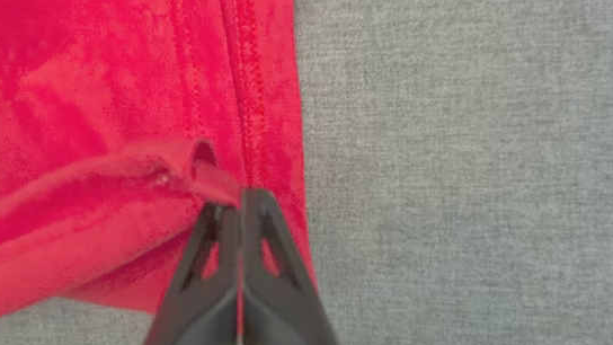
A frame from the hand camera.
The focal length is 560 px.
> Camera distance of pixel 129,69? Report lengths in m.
0.168
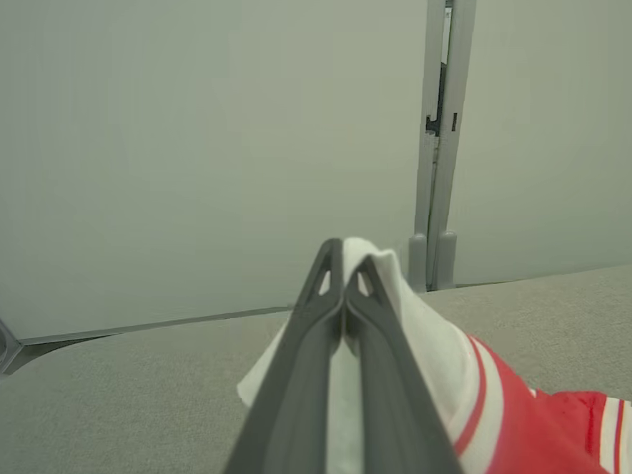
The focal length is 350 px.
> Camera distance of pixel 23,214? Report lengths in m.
0.687
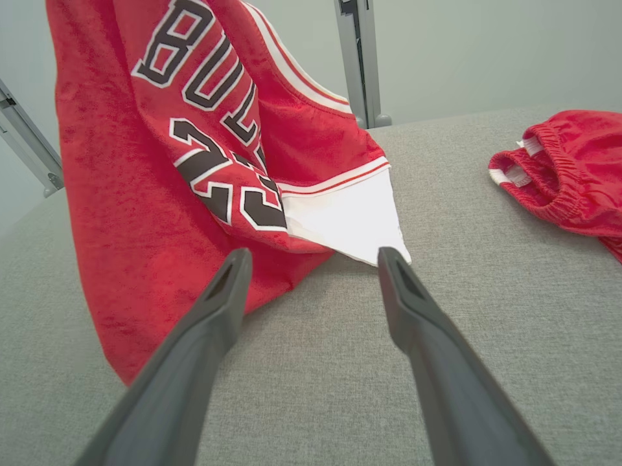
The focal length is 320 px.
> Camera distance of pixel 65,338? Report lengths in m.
0.297
